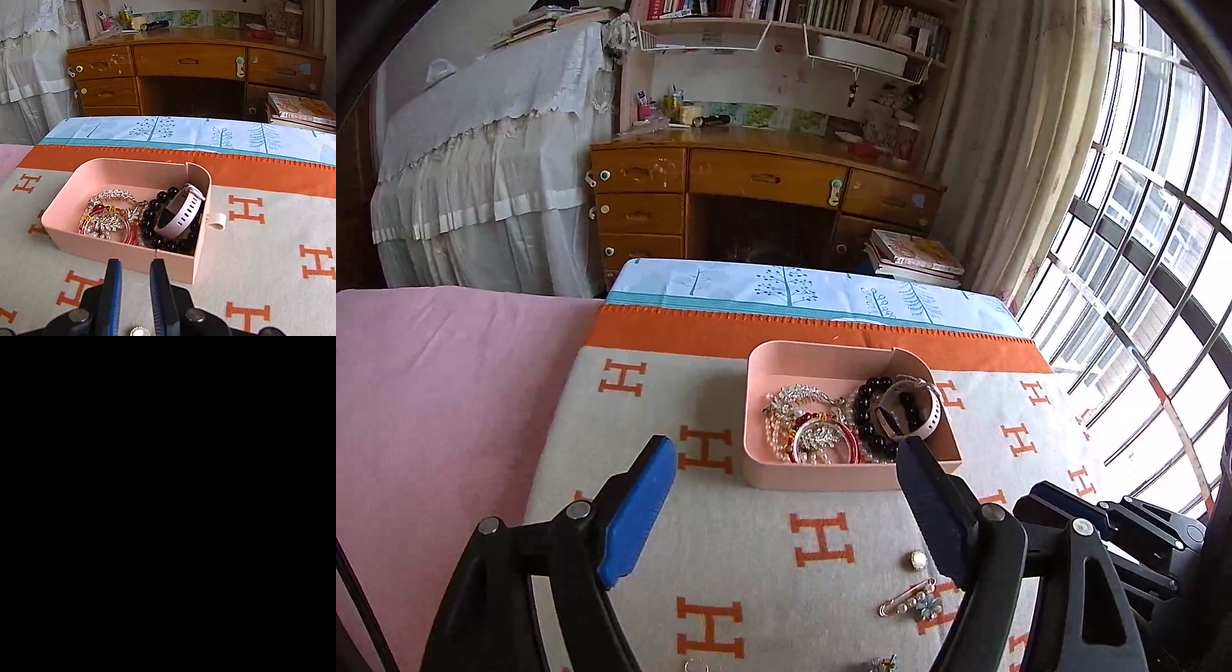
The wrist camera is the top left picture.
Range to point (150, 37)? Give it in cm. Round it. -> About 106cm.
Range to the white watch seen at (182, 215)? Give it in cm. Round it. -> About 24cm.
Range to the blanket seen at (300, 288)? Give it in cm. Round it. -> About 22cm.
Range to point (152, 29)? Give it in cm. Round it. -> About 131cm.
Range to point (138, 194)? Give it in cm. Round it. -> About 34cm.
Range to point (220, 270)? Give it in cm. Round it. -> About 25cm.
